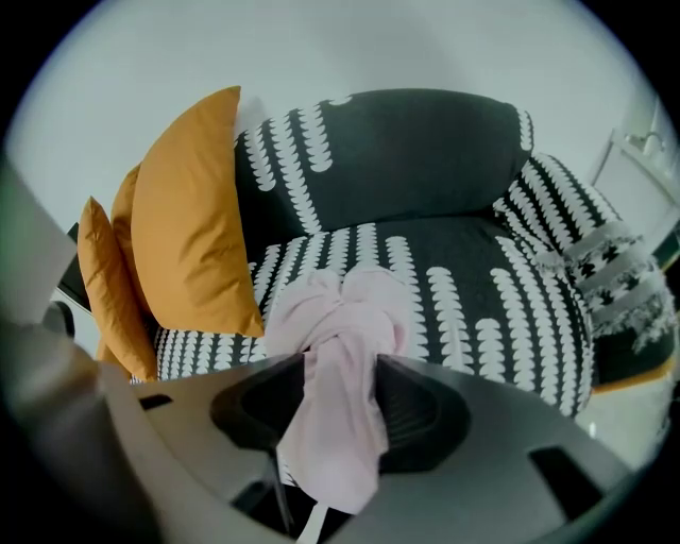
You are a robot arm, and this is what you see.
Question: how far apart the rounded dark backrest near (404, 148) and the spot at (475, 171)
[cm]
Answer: Approx. 19 centimetres.

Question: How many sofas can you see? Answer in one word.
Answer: One

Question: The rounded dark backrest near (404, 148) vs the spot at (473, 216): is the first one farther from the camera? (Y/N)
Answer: N.

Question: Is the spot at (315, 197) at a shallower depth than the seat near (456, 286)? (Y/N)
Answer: N.

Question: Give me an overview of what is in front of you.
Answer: I'm facing a dark sofa with white patterned stripes, set against a pale wall. Mustard-orange cushions are stacked at the left end, and a fringed throw hangs over the right arm. A soft pale pink cloth is between my gripper's jaws in the foreground.

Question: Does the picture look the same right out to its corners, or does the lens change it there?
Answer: The corners are black and the view bulges like a fisheye lens.

